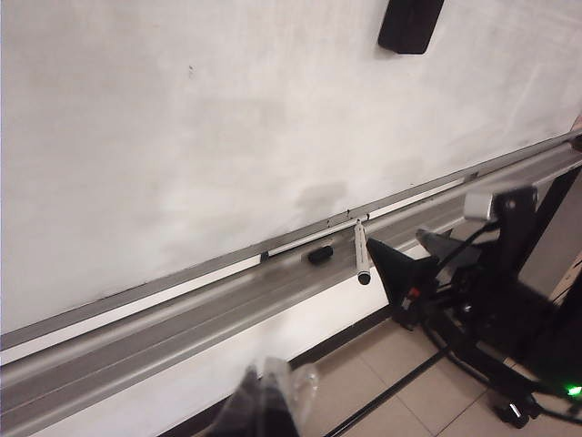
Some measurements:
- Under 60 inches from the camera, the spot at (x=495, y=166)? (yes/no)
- Yes
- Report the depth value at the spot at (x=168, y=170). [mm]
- It's roughly 348 millimeters from the lens.
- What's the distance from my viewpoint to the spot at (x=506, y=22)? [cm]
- Approximately 53.4 centimeters.
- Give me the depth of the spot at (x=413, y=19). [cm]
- The camera is 39.2 centimeters from the spot at (x=413, y=19).
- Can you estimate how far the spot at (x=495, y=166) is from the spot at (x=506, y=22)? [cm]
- 32.1 centimeters
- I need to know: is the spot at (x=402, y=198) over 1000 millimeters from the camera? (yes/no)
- No
